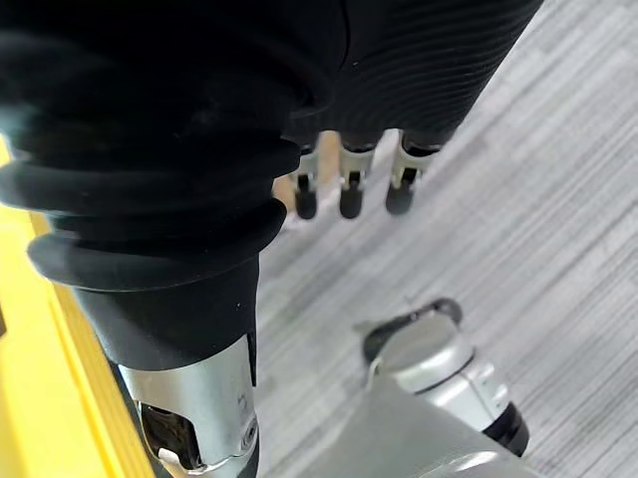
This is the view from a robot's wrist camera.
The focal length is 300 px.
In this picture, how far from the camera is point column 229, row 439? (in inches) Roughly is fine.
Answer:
About 3 inches
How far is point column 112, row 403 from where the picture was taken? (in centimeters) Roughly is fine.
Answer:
About 47 centimeters
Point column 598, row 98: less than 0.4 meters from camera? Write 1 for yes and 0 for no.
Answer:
0
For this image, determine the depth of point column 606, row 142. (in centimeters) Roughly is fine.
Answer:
About 51 centimeters
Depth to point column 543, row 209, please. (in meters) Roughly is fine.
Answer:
About 0.52 meters
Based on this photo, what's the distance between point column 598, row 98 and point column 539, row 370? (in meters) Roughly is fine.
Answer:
About 0.49 meters
